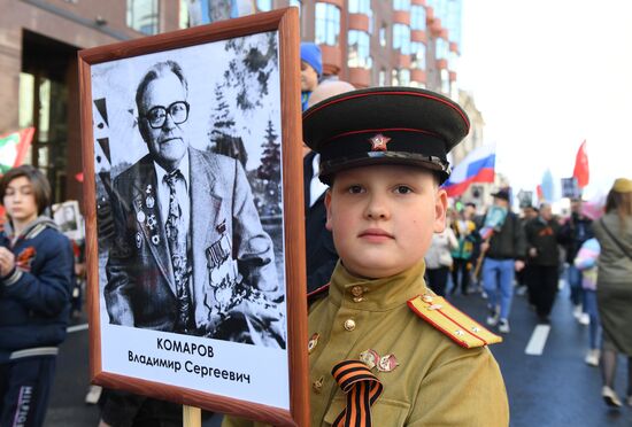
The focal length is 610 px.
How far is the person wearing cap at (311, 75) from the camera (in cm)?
322.2
